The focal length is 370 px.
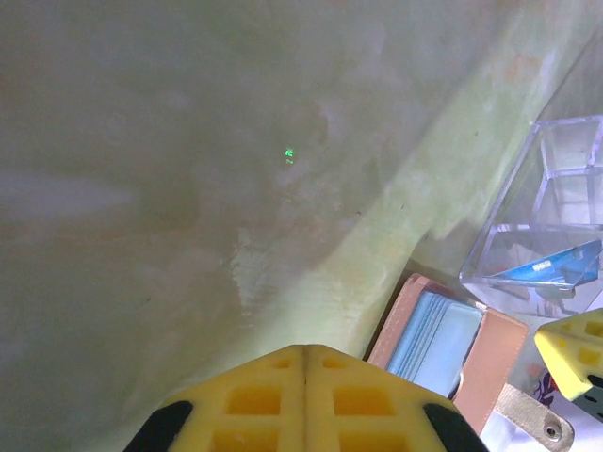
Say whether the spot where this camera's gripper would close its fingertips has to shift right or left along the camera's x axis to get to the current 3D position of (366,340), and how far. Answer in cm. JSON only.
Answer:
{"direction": "right", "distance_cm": 2.4}

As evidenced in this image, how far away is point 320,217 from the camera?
10.3 cm

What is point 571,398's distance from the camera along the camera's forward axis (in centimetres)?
21.2

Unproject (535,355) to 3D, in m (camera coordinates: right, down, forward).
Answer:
(0.330, 0.183, 0.516)

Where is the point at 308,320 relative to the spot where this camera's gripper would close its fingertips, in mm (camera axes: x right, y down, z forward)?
(1, 0, 20)

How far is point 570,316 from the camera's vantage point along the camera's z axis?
0.23 metres

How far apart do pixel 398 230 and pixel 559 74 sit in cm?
14.8

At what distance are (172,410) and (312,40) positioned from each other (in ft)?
0.26

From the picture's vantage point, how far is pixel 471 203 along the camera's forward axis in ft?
0.57

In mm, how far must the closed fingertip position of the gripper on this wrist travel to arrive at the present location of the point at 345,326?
39

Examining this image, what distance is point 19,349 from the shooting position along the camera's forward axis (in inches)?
2.41

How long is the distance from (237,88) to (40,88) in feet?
0.11

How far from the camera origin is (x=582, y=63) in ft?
0.72

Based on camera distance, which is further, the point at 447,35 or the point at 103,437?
the point at 447,35

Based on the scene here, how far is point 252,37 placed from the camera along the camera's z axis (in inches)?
2.80

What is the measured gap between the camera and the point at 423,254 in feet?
0.51

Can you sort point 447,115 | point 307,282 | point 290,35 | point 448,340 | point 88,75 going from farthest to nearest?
point 448,340
point 447,115
point 307,282
point 290,35
point 88,75

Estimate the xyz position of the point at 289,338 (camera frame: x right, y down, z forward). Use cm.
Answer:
(-0.4, 3.4, 11.1)

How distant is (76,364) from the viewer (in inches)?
2.70

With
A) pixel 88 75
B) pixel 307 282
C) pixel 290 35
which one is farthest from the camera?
pixel 307 282

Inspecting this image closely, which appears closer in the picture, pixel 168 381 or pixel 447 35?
pixel 168 381

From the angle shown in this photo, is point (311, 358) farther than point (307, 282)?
No

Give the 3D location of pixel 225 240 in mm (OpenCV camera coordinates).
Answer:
(-17, 3, 83)

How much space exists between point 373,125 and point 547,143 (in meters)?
0.17

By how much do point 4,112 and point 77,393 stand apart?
5.2cm

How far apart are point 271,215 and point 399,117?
0.174ft

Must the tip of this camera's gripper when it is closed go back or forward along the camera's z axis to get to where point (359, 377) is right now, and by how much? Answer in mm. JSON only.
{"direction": "back", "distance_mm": 22}
